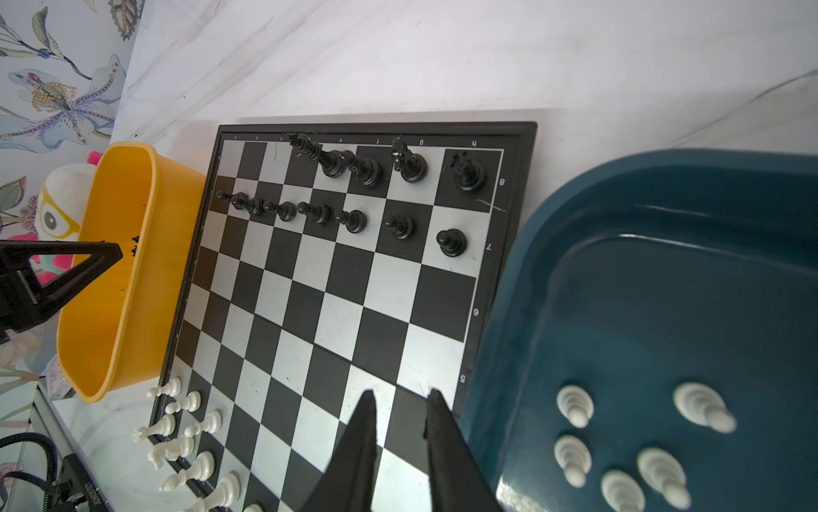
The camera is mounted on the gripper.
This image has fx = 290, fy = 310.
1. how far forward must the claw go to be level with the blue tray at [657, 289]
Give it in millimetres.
52
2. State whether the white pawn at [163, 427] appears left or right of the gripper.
left
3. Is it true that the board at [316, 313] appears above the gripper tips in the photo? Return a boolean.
true
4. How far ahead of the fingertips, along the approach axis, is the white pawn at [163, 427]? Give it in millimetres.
110
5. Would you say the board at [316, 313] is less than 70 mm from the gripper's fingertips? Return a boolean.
false
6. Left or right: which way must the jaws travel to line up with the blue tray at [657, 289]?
right
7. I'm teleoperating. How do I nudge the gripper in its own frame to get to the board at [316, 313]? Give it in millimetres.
left: 59 / down: 54 / forward: 108
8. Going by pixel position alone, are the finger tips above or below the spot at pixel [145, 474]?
above
